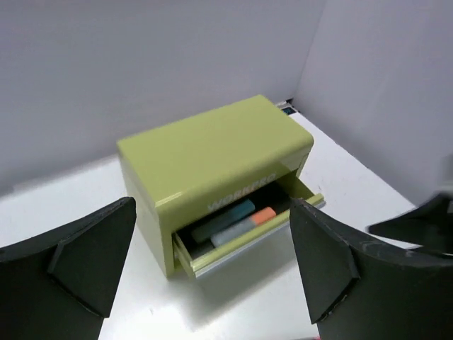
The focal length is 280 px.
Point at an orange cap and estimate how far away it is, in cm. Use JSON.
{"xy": [258, 216], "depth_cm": 46.4}
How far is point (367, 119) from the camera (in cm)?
72.6
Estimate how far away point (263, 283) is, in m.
0.489
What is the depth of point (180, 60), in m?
0.599
